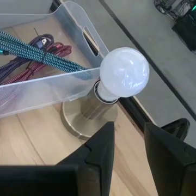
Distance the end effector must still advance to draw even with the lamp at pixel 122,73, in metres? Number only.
0.095
